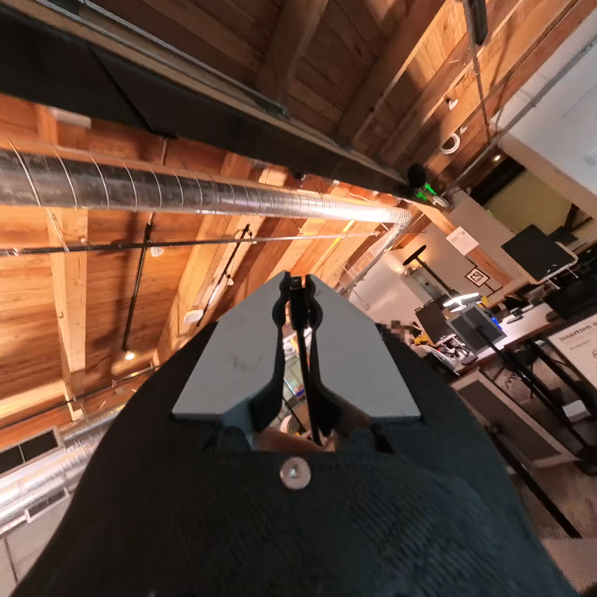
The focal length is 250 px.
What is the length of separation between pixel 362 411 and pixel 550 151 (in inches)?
288.87

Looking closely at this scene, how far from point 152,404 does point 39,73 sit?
118.6cm

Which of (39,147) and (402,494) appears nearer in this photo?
(402,494)

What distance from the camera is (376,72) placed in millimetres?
2528

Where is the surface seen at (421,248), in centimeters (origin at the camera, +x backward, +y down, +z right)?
(-363.0, -72.3, 178.7)

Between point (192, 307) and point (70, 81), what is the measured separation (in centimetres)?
277.4

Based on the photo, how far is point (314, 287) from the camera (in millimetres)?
116

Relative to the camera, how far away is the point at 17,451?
2.908 meters

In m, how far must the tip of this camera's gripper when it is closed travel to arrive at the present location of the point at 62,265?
2.444

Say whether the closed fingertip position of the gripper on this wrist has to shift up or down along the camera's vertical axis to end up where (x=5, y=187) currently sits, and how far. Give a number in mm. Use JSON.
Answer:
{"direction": "up", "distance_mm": 398}

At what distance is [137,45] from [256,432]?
1.885m

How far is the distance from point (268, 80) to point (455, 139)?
13.165 feet

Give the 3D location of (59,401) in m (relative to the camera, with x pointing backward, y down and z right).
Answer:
(-3.852, 1.585, -3.670)

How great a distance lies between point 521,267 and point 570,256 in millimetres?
312

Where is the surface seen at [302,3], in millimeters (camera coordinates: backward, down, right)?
(-1617, -1904, 25)

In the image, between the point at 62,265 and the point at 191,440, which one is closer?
the point at 191,440

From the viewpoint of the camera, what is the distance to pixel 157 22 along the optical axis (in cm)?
140.0

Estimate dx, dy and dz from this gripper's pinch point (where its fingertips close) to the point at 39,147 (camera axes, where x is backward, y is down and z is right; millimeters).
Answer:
(-861, -597, -1050)

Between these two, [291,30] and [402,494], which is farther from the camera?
[291,30]

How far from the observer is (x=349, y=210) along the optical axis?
2.974 meters

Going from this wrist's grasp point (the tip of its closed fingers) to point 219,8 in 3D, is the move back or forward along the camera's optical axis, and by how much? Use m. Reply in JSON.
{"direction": "forward", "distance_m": 1.366}

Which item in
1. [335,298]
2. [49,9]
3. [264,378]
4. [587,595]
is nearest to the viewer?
[264,378]

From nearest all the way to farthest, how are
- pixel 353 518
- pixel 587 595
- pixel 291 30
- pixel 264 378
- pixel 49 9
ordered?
pixel 353 518 < pixel 264 378 < pixel 587 595 < pixel 49 9 < pixel 291 30

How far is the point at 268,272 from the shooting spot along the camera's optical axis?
13.331 ft

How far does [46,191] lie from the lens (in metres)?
1.020

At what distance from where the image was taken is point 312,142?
215.1cm

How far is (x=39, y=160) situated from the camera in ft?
3.237
